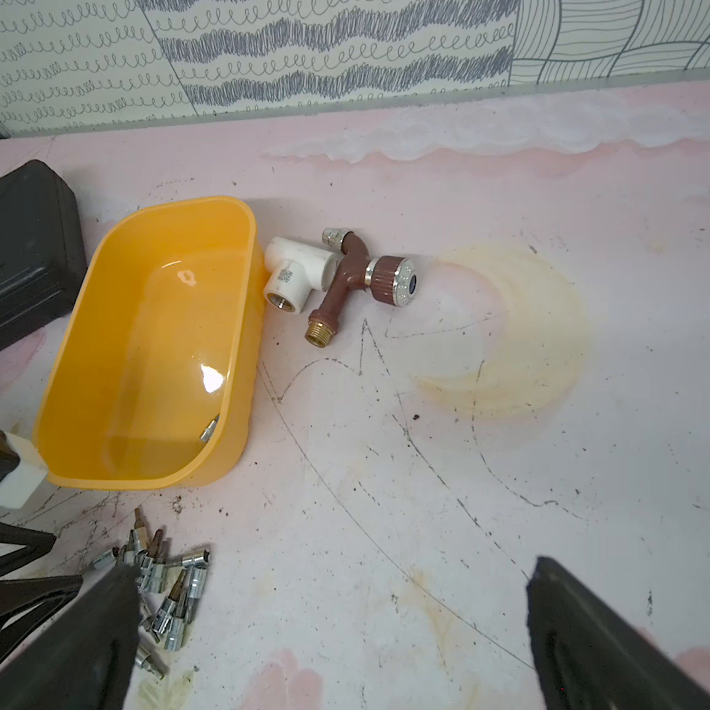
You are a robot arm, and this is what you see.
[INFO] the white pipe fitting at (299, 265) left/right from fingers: Left by 29 mm
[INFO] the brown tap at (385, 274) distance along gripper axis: 264 mm
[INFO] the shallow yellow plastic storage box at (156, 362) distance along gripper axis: 285 mm
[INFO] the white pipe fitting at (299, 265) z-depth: 365 mm
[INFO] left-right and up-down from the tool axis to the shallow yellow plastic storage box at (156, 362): Left by 168 mm and down by 101 mm
